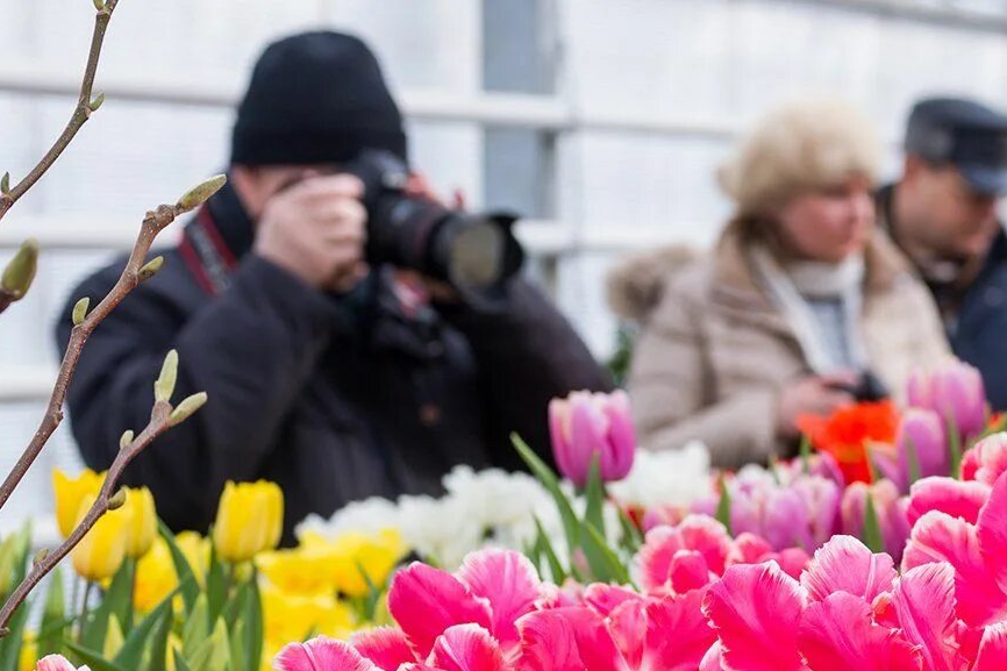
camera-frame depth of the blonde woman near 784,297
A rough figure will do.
Around 13 feet
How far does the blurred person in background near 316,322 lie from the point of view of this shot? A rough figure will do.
Around 9 feet
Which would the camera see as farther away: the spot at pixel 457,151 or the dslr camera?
The spot at pixel 457,151
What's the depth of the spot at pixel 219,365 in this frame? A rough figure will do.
Around 9 feet
